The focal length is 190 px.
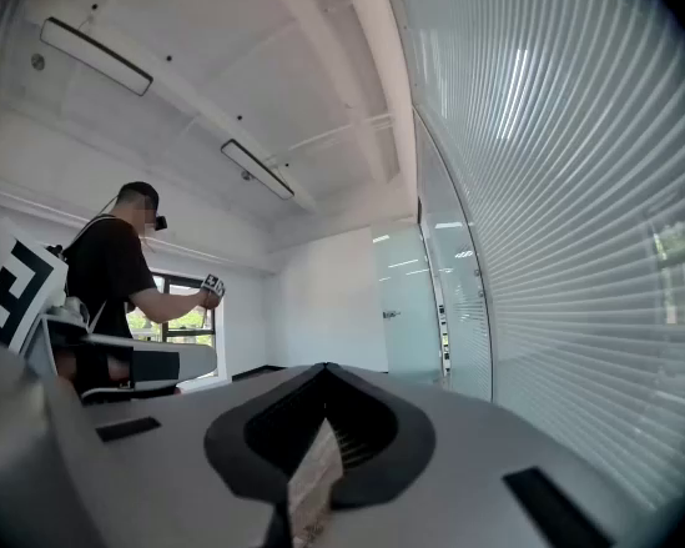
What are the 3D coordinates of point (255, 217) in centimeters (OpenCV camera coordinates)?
(-183.4, -119.1, 362.6)

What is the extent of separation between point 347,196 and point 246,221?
211.9cm

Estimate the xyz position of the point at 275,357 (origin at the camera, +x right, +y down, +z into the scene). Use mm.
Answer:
(-1325, 1683, 3444)

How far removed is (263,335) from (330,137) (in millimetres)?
3661

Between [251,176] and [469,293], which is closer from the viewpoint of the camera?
[469,293]

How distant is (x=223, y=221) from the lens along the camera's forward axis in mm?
2948

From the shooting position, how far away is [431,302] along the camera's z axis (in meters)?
2.544

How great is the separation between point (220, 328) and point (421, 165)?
3.577 metres

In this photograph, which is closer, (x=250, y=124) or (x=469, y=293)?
(x=469, y=293)

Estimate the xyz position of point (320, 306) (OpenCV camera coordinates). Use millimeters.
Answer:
(-394, 577, 3283)

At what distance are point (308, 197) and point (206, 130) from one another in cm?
206.7

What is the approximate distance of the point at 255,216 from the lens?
3.627 m

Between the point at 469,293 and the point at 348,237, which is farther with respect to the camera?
the point at 348,237

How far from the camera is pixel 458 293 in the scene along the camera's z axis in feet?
3.957

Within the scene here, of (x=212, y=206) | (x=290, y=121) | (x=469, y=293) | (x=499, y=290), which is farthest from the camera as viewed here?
(x=212, y=206)

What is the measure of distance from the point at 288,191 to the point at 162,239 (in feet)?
6.194

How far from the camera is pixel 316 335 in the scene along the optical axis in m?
3.222

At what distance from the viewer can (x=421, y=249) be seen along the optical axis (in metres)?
2.728

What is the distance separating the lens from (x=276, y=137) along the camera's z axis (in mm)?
2105

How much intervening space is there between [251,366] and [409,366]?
275.9 centimetres

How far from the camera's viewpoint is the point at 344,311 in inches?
122.81

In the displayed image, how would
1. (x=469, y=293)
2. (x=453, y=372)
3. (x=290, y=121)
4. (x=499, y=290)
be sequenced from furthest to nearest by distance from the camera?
1. (x=290, y=121)
2. (x=453, y=372)
3. (x=469, y=293)
4. (x=499, y=290)

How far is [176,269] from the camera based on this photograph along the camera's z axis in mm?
2192
